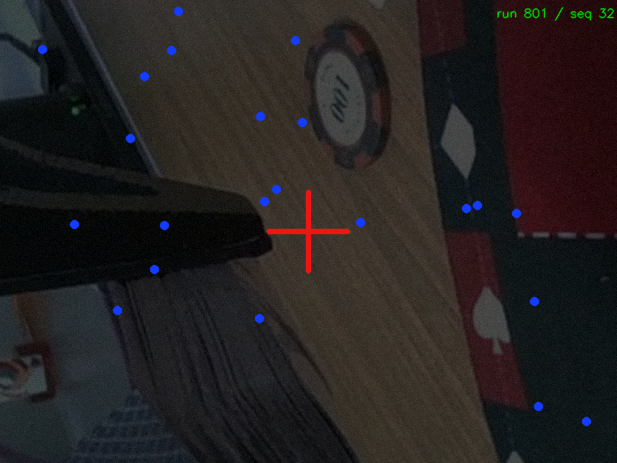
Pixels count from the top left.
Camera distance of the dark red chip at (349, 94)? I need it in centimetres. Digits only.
22.5
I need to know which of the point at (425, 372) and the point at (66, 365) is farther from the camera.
point at (66, 365)
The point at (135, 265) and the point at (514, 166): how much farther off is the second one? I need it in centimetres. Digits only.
6.1
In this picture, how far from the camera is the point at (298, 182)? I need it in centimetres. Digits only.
27.3
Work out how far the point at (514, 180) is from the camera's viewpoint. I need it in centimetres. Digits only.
17.4
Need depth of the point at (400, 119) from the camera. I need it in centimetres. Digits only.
21.3
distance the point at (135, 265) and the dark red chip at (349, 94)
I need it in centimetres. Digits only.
12.6
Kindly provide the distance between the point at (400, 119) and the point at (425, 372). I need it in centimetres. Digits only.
7.1
